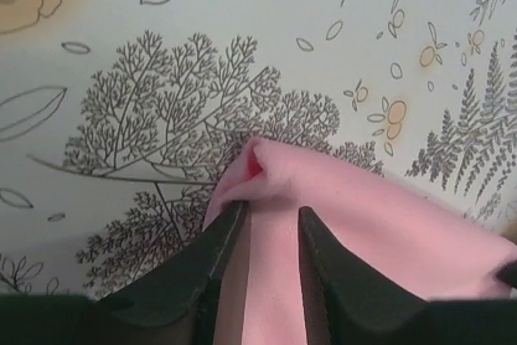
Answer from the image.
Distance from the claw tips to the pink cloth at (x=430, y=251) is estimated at ten centimetres.
